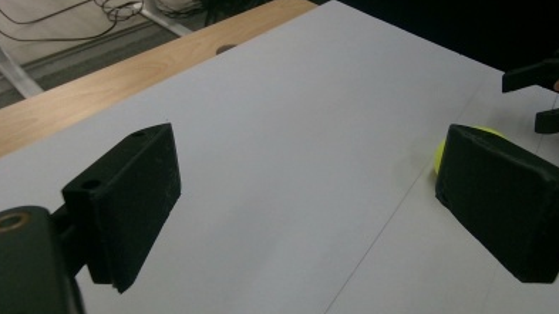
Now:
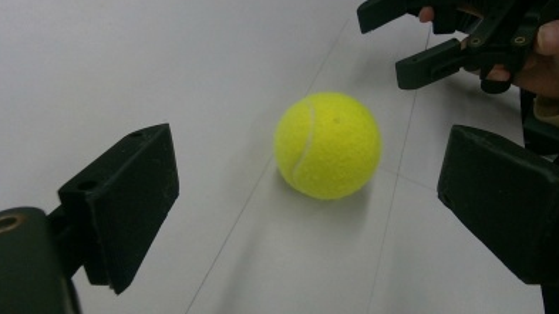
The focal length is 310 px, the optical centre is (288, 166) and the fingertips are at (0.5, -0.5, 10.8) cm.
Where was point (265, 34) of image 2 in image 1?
[416, 88]
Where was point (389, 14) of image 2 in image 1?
[527, 82]
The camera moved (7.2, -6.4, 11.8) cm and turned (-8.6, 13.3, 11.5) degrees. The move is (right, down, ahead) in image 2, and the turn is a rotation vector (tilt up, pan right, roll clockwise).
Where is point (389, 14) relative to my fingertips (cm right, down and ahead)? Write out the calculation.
In image 1: (527, 82)
Lens distortion: small, but the point shifts too little to triangulate reliably
Depth: about 26.8 cm
Right of the camera: about 8.8 cm
Down from the camera: about -13.3 cm
Offset = (right, down, depth) - fingertips = (8.8, -13.3, 26.8) - (0.5, -0.5, 10.8) = (8.3, -12.8, 16.0) cm
Would closing now pinch that exact spot? no
